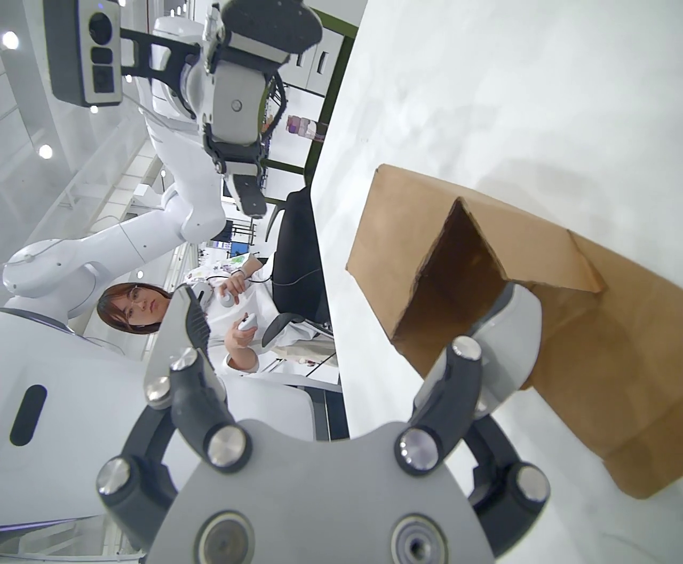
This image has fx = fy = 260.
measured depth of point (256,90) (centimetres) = 19.2
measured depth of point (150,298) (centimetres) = 86.9
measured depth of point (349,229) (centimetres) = 40.9
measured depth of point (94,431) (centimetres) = 30.1
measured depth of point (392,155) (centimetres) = 30.6
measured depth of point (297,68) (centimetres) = 134.4
